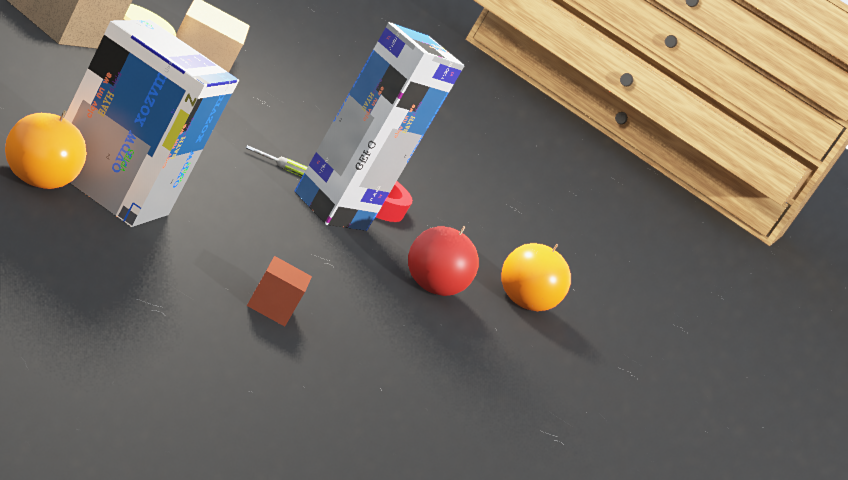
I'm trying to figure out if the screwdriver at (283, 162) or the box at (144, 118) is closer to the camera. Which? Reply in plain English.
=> The box is nearer the lens.
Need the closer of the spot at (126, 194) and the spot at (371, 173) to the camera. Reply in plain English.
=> The spot at (126, 194) is closer to the camera.
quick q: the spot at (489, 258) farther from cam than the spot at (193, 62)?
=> yes
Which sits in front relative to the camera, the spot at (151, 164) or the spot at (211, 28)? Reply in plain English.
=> Closer: the spot at (151, 164)
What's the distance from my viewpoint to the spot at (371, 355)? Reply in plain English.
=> Close to 45.6 in.
